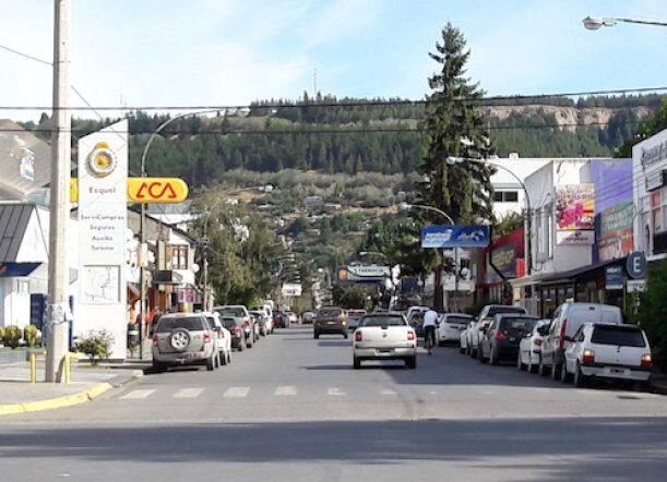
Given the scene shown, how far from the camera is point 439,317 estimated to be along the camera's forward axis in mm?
60875

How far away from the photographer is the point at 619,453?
50.5 ft

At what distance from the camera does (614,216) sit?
5559 cm

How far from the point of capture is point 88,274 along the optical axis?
41906 millimetres

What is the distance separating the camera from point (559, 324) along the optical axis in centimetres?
3362

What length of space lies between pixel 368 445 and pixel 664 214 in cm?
3204

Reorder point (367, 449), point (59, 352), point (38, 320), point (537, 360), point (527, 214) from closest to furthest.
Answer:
point (367, 449), point (59, 352), point (537, 360), point (38, 320), point (527, 214)

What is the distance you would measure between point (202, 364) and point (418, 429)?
20.1 meters

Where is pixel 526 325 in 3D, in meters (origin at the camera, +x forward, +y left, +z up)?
(40.91, -6.44, -2.82)

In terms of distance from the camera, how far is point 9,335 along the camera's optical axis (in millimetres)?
41969

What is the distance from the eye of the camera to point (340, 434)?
60.0 ft

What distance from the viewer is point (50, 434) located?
1880cm

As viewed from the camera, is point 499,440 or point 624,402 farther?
point 624,402

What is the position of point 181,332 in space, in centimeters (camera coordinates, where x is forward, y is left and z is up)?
(3669, 453, -272)

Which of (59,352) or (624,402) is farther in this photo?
(59,352)

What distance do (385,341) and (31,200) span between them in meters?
25.0

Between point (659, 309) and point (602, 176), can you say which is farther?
point (602, 176)

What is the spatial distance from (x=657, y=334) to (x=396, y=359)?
8227 millimetres

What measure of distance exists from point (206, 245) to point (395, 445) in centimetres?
5780

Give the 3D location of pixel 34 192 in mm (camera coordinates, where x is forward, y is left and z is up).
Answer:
(56938, 13867, 2252)

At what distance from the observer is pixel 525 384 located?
103 feet

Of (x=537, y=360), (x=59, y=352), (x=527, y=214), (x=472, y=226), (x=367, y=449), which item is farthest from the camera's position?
(x=472, y=226)

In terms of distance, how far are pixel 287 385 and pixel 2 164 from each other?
1005 inches
